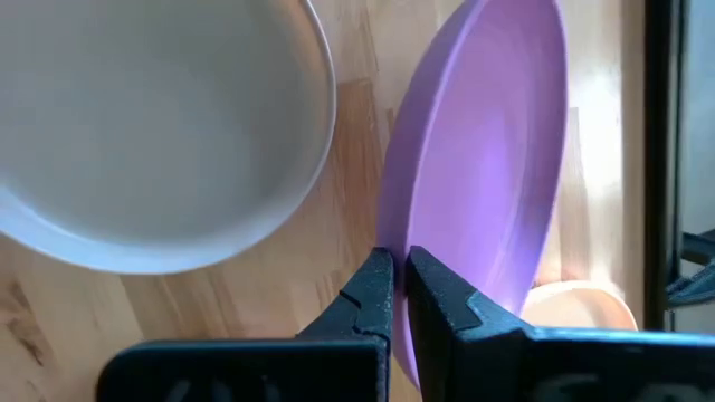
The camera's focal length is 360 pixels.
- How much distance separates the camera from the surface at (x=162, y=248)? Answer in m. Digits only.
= 0.200
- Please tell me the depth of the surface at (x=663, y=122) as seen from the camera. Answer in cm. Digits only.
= 30.0
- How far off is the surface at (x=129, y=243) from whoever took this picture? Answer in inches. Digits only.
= 7.7
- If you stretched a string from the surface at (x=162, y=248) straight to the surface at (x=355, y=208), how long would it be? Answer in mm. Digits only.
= 116
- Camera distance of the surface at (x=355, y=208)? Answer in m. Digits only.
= 0.242
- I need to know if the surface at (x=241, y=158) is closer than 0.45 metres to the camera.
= Yes.
